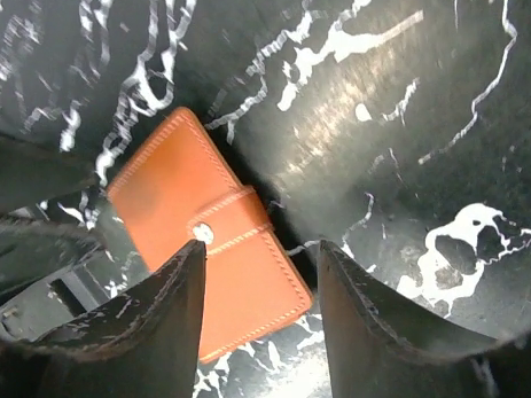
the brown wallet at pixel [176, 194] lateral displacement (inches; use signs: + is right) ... -1.6
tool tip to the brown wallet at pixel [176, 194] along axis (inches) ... 2.2
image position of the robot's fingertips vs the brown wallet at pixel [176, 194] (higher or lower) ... lower
